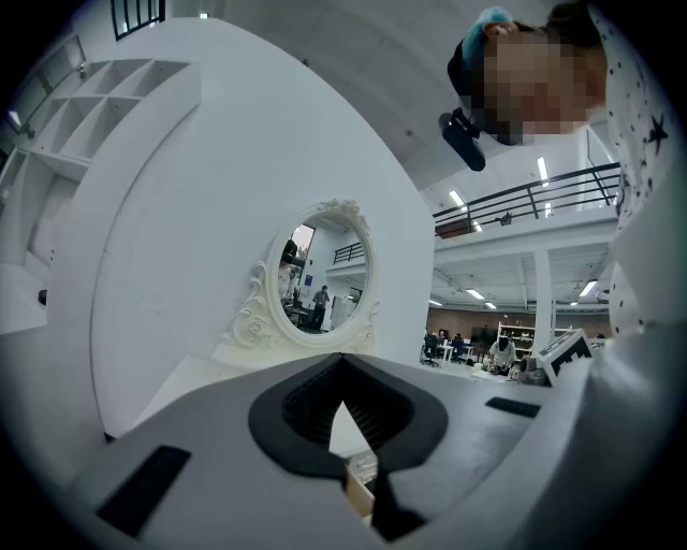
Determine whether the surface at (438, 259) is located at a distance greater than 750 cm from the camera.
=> No
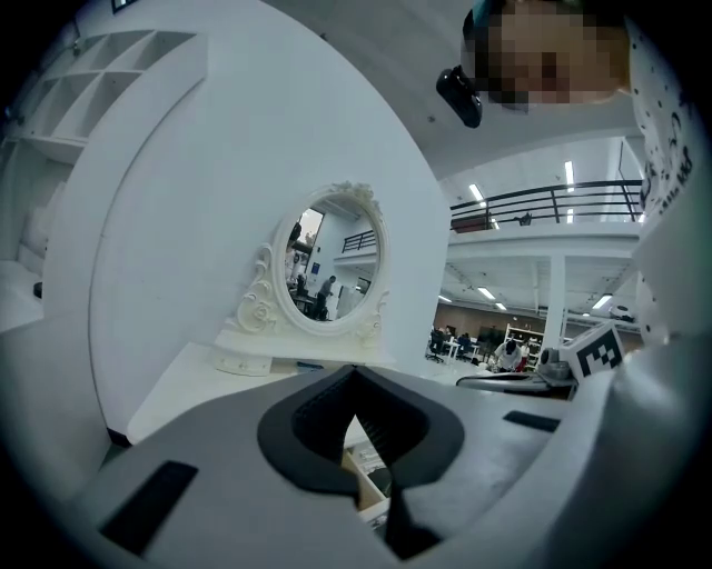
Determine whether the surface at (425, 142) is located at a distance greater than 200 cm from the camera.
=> Yes
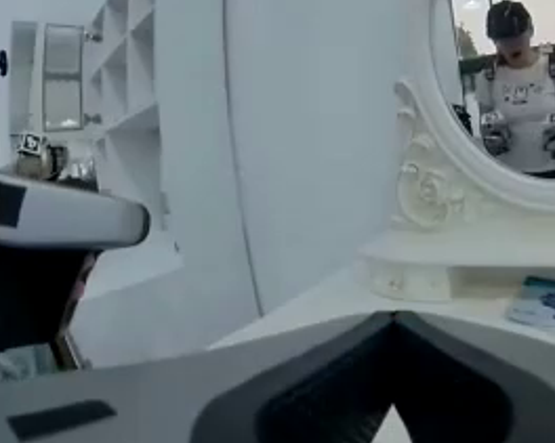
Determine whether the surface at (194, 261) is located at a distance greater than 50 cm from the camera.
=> Yes
